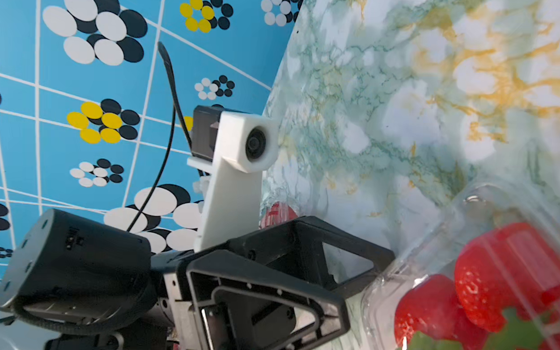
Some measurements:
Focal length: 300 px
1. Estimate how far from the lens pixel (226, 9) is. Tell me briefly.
Looking through the camera, pixel (226, 9) is about 19.1 in away.
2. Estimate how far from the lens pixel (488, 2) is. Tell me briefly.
Looking through the camera, pixel (488, 2) is about 5.9 in away.
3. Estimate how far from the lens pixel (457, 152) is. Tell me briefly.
Looking through the camera, pixel (457, 152) is about 5.9 in away.
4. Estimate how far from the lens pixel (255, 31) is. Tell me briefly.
Looking through the camera, pixel (255, 31) is about 20.0 in away.
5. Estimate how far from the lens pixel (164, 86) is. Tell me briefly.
Looking through the camera, pixel (164, 86) is about 21.2 in away.
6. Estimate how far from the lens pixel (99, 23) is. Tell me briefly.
Looking through the camera, pixel (99, 23) is about 18.8 in away.
